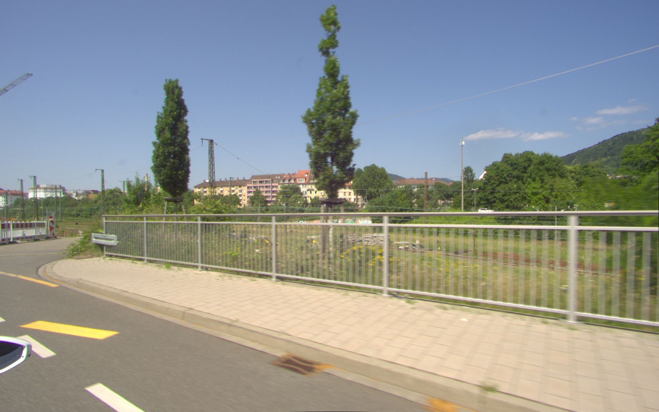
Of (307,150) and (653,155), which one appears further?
(653,155)

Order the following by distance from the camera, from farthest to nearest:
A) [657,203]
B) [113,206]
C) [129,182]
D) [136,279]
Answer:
[113,206], [129,182], [136,279], [657,203]

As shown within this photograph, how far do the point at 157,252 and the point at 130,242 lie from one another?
136 cm

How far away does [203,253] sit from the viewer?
322 inches

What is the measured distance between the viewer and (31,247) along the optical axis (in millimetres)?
13959

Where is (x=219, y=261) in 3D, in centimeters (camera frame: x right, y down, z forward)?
(-256, 109, 778)

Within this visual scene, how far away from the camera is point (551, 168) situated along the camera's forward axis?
75.3 m

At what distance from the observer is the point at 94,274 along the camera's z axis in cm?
766

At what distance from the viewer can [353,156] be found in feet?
28.6

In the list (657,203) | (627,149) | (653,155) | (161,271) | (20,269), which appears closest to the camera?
(657,203)

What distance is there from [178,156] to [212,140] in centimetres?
3087

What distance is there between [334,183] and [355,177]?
63 cm

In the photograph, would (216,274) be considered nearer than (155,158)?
Yes

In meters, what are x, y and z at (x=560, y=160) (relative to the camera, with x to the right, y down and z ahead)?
(51.98, -11.18, 75.92)

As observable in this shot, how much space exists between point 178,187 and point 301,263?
23.1ft

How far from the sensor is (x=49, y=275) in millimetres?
8033

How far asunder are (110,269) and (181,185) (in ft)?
16.1

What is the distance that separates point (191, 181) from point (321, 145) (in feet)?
22.3

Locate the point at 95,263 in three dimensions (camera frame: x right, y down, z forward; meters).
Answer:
(-6.55, 1.38, 9.43)

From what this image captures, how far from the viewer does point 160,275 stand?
7.44 meters

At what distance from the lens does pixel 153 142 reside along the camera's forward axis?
12.1 m

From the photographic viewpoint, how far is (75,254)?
37.4 ft

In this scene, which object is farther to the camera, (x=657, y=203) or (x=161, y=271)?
(x=161, y=271)
